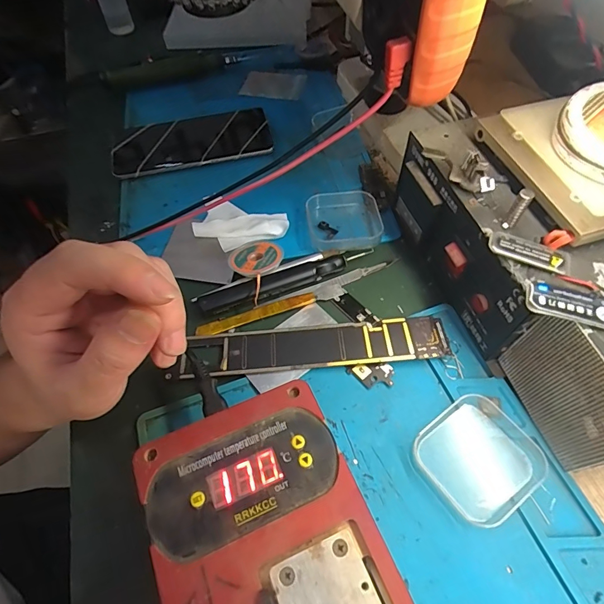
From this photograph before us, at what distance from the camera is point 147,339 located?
0.169 m

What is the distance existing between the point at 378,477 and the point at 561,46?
0.496 m

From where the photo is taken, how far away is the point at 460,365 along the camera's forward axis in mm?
287

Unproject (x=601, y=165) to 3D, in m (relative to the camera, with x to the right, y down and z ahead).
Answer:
(0.174, -0.079, 0.232)

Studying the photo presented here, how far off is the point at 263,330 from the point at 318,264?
71 mm

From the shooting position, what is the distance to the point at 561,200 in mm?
236

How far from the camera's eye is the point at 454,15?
0.631ft

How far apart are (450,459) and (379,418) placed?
50 millimetres

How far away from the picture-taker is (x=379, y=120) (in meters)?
0.416

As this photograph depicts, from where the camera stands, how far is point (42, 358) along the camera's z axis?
0.183 metres

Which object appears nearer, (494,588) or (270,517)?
(270,517)

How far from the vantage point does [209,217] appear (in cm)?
36.9

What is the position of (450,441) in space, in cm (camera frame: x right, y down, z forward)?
(9.7, 9.1, 26.0)

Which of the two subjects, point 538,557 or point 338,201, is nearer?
point 538,557

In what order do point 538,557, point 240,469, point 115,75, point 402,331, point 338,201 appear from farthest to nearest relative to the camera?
point 115,75
point 338,201
point 402,331
point 538,557
point 240,469

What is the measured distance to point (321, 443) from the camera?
0.211 meters

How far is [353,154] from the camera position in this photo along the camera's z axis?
15.93 inches

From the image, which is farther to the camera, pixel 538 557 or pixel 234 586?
pixel 538 557

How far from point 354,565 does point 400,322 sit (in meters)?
0.171

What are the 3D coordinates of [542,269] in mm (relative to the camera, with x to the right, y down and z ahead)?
(139, -19, 230)

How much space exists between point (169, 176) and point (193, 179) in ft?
0.087

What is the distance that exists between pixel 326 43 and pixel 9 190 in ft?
3.605

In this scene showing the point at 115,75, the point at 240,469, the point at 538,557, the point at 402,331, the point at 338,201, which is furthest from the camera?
the point at 115,75
